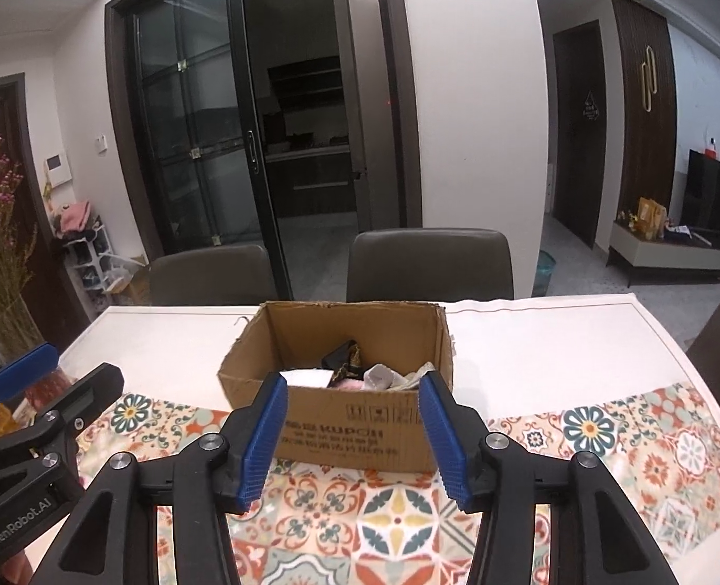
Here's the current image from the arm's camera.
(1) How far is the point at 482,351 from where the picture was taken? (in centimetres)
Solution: 51.1 cm
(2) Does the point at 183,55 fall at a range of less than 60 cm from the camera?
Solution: no
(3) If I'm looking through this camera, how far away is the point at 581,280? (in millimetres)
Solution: 1965 mm
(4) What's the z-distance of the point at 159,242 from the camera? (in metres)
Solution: 1.663 m
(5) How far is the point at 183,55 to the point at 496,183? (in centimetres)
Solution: 164.8 cm
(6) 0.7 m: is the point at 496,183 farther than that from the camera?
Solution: yes
